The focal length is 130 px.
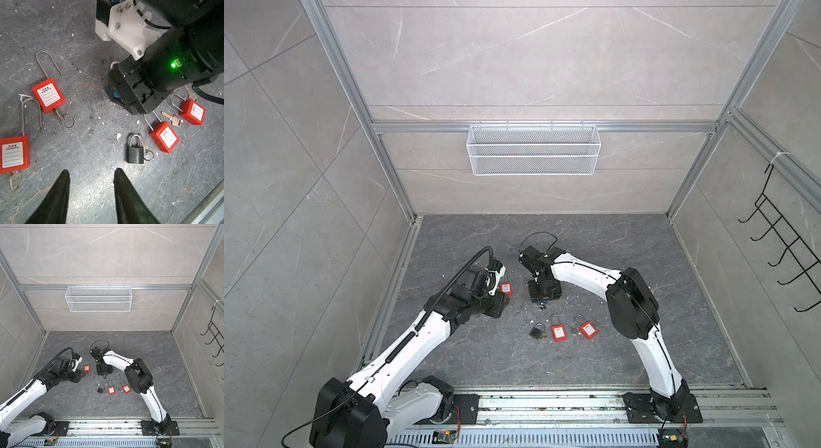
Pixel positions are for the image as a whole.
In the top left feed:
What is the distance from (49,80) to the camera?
0.649 ft

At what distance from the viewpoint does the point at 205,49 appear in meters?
0.106

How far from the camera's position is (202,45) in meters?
0.106

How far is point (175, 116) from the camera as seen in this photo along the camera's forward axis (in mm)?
311

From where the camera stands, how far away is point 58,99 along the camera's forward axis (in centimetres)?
19.8

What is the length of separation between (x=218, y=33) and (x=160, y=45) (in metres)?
0.045

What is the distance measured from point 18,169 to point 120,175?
0.527ft

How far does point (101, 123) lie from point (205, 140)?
256 millimetres

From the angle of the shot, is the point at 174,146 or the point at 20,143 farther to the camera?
the point at 174,146

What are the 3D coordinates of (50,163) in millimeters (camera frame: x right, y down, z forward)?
(-104, 80, 199)

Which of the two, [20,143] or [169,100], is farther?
[169,100]

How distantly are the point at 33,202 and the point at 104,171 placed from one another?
0.401ft

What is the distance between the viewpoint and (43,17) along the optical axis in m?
0.228

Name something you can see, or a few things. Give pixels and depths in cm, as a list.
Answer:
- loose key [172, 118]: 30.7 cm

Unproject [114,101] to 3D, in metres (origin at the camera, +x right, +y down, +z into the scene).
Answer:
(0.003, -0.019, 0.238)

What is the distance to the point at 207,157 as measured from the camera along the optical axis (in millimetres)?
328

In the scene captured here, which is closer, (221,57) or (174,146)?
(221,57)

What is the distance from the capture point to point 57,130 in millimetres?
210
